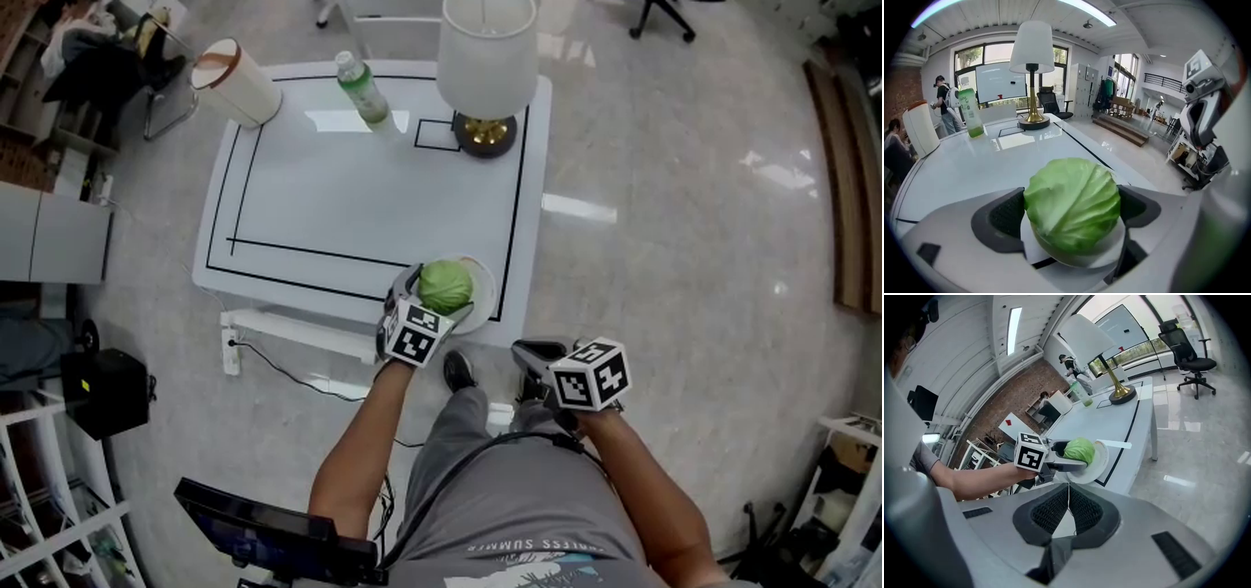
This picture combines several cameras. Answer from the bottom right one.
- Find the distance between the spot at (1043, 373) and the camera. (Unit: m) Digits only.
= 2.802
- Let me know the depth of the cabbage at (1081, 450). (Unit: m) Digits only.
= 0.228
- What is the distance between the camera and the spot at (1130, 444)? (Unit: m) Digits only.
= 0.195
- Tell me the distance from the viewpoint to the dish at (1100, 462). (Unit: m) Digits only.
= 0.219
